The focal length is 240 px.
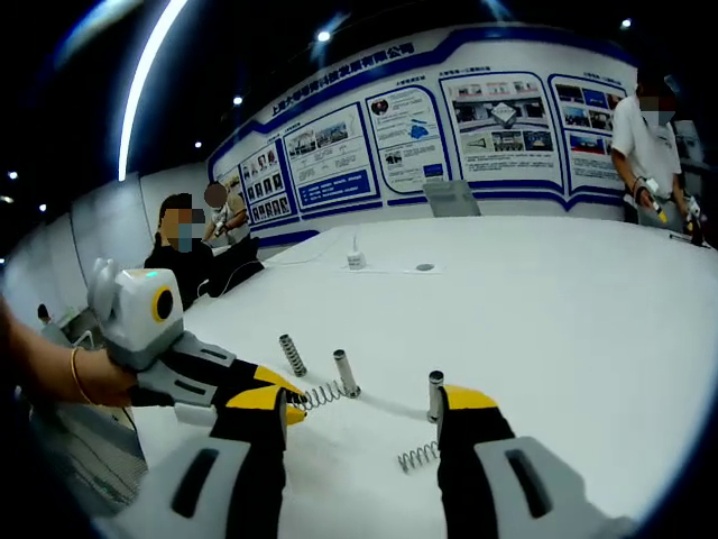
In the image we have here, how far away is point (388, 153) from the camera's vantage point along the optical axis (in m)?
2.073

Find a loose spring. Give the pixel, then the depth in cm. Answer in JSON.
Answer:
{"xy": [417, 456], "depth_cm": 14.2}

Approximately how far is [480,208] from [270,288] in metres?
1.958

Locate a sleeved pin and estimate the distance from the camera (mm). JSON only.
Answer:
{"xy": [293, 355], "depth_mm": 261}

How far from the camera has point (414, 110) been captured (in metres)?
1.737

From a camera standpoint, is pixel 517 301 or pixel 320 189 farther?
pixel 320 189

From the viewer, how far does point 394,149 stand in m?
2.031

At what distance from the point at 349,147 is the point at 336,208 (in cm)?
74.6

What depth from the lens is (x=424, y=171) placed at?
6.549ft

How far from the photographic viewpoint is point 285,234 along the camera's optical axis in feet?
10.965

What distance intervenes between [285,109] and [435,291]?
3.126 meters

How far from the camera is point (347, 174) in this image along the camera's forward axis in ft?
7.913

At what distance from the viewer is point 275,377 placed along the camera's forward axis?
0.176 metres

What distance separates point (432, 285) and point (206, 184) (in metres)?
5.106

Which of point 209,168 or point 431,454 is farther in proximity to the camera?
point 209,168

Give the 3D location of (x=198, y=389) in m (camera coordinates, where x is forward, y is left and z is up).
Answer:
(0.125, 0.119, -0.080)

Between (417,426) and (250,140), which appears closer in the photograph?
(417,426)

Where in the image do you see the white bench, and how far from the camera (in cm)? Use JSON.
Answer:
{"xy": [539, 326], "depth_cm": 24.4}

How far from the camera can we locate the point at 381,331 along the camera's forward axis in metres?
0.327

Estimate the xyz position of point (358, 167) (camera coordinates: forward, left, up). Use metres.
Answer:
(2.310, 0.052, 1.160)
